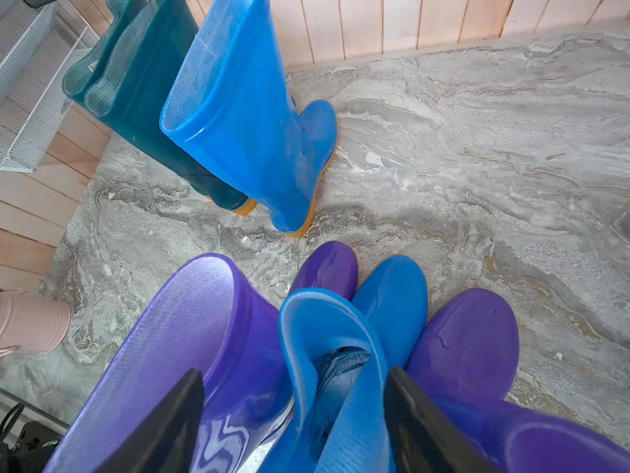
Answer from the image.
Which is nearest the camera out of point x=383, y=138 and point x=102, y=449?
Point x=102, y=449.
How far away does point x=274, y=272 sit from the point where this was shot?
~420 millimeters.
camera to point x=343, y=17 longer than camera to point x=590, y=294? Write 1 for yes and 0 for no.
1
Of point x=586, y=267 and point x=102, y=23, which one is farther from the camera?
Point x=102, y=23.
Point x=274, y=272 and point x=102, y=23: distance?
~689 millimeters.
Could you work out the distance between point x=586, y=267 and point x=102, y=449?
~473 millimeters.
